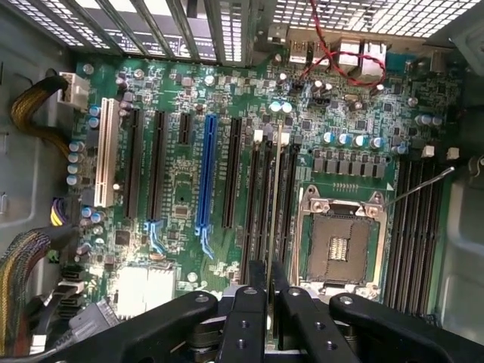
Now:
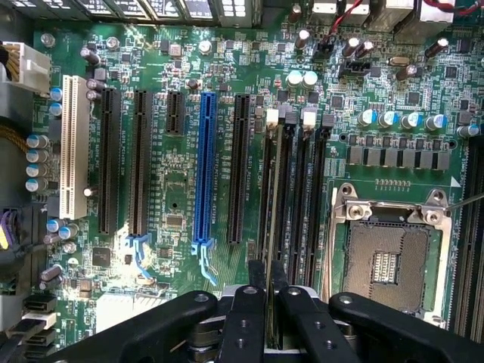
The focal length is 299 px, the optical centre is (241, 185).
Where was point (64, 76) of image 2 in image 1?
[103, 98]
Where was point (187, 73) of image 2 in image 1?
[195, 99]
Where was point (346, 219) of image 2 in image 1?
[311, 212]
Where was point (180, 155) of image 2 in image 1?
[187, 160]
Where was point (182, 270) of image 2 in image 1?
[186, 249]
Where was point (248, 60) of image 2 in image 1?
[241, 91]
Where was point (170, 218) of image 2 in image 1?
[178, 209]
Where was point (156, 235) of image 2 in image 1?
[166, 221]
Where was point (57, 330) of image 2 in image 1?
[84, 296]
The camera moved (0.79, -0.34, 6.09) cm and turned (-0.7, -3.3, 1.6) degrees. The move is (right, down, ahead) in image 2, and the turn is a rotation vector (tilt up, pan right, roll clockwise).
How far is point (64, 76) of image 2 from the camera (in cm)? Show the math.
Same point in image 1: (103, 98)
Lens distortion: small
Corrected for the turn = (103, 98) rotated by (0.7, 3.3, -1.6) degrees = (121, 100)
Disparity in x = 121 − 64 = 57 px
Pixels from centre = 121 − 241 = -120 px
Depth = (focal length × move right − pixels from centre × move ahead) / disparity = (299 × 0.79 − (-120) × 6.09) / 57 = (236.21 − (-730.8)) / 57 = 967.01 / 57 = 17.0 cm
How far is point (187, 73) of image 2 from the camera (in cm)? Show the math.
Same point in image 1: (195, 99)
Lens distortion: small
Corrected for the turn = (195, 99) rotated by (0.7, 3.3, -1.6) degrees = (210, 97)
Disparity in y = 97 − 73 = 24 px
Pixels from centre = 97 − 185 = -88 px
Depth = (focal length × move down − pixels from centre × move ahead) / disparity = (299 × (-0.34) − (-88) × 6.09) / 24 = (-101.66 − (-535.92)) / 24 = 434.26 / 24 = 18.1 cm
